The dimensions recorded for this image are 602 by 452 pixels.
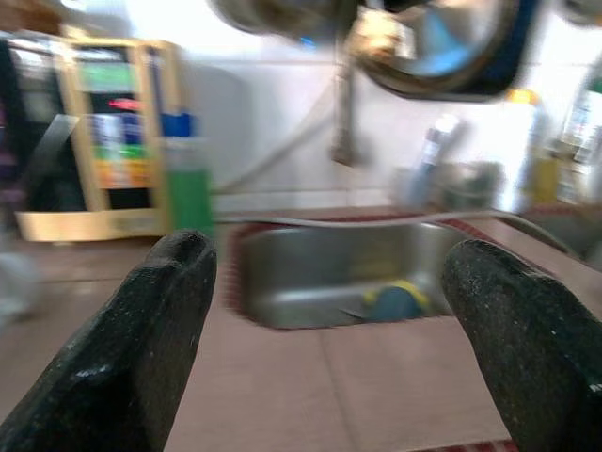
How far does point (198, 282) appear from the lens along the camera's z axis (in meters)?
0.09

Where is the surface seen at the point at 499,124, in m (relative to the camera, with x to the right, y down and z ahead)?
(0.371, -0.186, 0.718)

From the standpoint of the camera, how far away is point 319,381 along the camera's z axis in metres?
0.32

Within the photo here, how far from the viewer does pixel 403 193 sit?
0.73m

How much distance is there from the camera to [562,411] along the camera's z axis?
0.06 m

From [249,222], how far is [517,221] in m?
0.51

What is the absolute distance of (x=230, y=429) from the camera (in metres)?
0.27

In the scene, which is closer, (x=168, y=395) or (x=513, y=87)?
(x=168, y=395)

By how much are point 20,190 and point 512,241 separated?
0.74 metres

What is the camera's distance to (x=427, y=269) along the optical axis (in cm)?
73.0

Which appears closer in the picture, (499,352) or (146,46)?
(499,352)

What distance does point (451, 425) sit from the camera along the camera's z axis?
0.27m

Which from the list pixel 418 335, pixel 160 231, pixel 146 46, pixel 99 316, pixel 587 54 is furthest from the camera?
pixel 587 54

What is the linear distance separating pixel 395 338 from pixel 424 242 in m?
0.39

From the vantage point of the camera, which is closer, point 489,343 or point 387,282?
point 489,343

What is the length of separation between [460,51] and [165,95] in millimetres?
476

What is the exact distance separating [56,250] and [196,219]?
0.25 m

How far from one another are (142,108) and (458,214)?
557 mm

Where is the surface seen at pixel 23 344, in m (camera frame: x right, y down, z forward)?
(-0.270, 0.117, 0.364)

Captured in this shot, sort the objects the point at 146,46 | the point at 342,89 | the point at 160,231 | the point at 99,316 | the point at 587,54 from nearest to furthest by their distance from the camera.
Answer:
the point at 99,316 < the point at 146,46 < the point at 160,231 < the point at 342,89 < the point at 587,54

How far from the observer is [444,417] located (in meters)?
0.28

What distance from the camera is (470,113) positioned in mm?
761

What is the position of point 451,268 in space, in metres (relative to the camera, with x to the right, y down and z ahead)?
(0.040, 0.012, 0.102)
